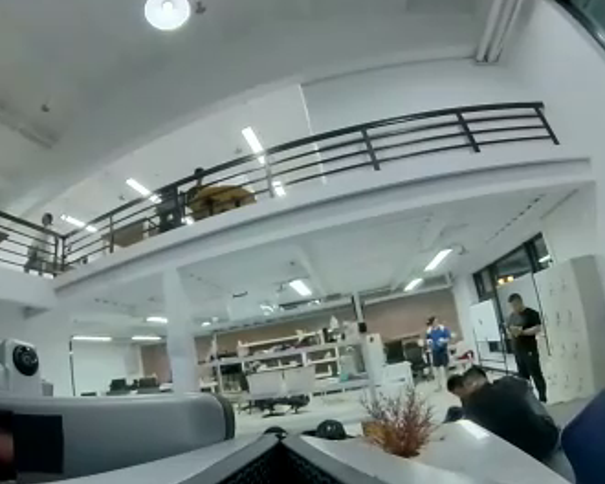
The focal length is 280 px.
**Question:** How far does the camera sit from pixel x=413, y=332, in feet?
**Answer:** 19.7

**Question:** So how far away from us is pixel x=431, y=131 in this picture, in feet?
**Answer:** 11.3

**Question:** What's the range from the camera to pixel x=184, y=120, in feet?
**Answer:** 13.8

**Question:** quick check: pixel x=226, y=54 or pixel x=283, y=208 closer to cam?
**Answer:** pixel x=283, y=208

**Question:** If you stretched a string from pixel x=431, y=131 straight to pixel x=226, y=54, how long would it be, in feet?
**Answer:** 9.8

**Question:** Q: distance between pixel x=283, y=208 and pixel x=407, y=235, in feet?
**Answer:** 7.3

